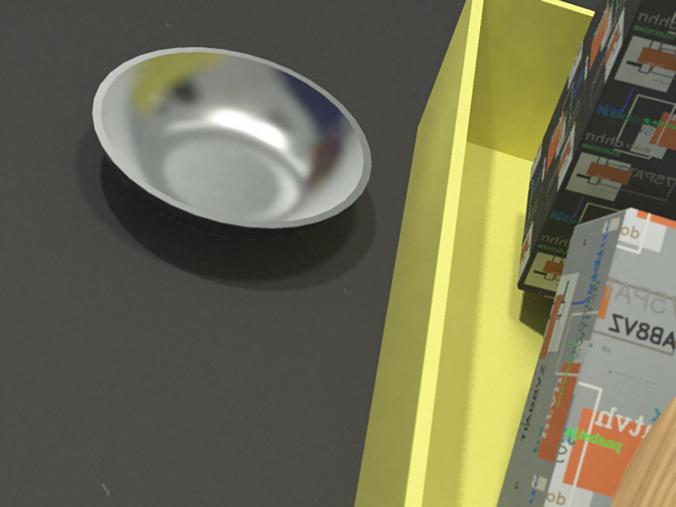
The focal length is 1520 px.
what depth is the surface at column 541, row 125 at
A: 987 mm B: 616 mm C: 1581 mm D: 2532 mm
B
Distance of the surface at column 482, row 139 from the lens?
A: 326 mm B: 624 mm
B
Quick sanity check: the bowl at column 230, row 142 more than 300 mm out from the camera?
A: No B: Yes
B
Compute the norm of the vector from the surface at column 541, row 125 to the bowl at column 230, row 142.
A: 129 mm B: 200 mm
A
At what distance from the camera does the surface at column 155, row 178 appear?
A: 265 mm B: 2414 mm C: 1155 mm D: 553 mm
D
